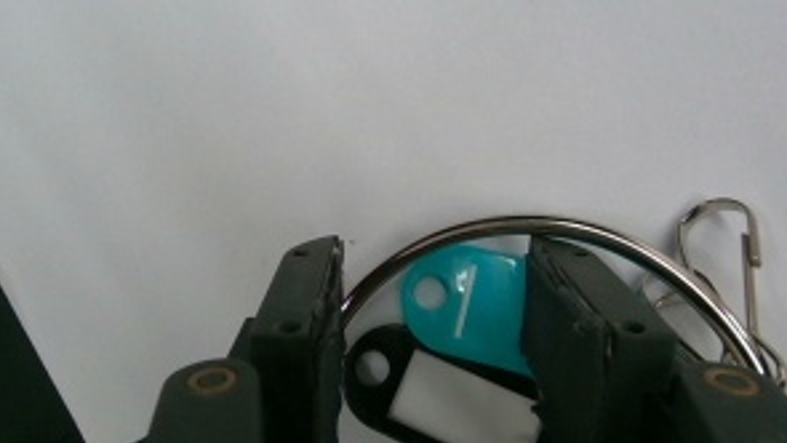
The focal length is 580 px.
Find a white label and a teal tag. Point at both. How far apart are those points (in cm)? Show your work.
White label: at (449, 412), depth ≈ 11.9 cm
Teal tag: at (476, 313), depth ≈ 11.3 cm
Offset across the image ≈ 2.1 cm
Depth offset = 11.9 − 11.3 = 0.6 cm
Distance = √(offset across the image² + depth offset²) = √(2.1² + 0.6²) = 2.2 cm
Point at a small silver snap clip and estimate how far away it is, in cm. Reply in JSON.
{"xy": [750, 252], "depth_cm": 11.2}
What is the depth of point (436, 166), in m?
0.120
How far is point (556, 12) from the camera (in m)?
0.117
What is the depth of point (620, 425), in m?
0.070
